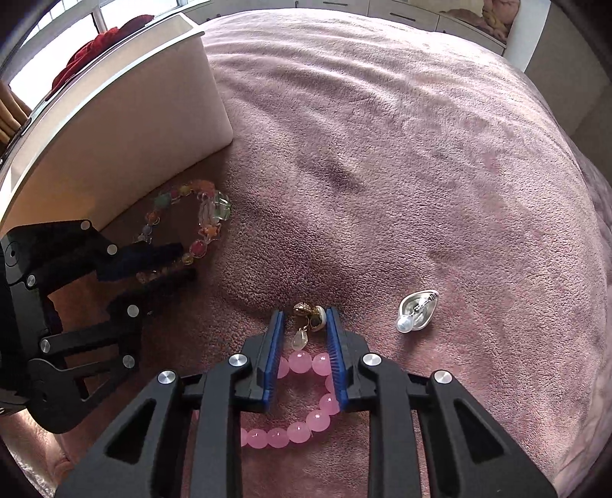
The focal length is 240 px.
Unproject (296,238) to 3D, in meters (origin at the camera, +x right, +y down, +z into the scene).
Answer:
(-0.005, -0.009, 0.130)

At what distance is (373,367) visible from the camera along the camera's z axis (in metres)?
0.074

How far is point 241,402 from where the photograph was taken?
0.064 metres

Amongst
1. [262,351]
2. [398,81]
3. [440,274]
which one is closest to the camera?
[262,351]

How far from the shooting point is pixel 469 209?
125 millimetres

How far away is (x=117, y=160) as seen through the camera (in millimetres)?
109

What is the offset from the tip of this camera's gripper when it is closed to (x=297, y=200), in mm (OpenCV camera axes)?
(-6, -69, 10)

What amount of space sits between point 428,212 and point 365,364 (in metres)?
0.104

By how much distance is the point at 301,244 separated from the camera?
0.129 m

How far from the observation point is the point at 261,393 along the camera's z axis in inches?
2.68

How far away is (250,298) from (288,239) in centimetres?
3.9

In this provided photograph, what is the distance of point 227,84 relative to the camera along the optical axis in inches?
7.35

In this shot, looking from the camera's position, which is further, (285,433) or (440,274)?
(440,274)

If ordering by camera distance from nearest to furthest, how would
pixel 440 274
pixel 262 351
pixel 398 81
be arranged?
pixel 262 351 → pixel 440 274 → pixel 398 81

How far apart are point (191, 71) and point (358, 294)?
15.7 cm

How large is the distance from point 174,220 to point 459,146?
217 millimetres

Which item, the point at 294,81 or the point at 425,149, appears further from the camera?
the point at 294,81

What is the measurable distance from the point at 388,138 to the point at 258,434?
212 millimetres

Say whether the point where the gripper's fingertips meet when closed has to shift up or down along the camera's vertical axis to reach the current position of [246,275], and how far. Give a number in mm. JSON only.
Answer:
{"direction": "up", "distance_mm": 25}

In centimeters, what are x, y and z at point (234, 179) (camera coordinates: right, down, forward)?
(-4.8, -5.0, 14.7)

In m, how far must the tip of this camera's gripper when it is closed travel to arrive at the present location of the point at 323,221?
0.057

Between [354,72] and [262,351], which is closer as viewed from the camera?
[262,351]

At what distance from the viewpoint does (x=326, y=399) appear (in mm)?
104

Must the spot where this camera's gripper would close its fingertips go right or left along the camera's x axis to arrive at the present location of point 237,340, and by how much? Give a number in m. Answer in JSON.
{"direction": "left", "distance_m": 0.037}

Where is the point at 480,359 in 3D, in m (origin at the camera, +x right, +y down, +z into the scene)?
(0.097, 0.058, 0.094)

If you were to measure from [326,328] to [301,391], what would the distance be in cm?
3.6

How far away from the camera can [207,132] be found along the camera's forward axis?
139 millimetres
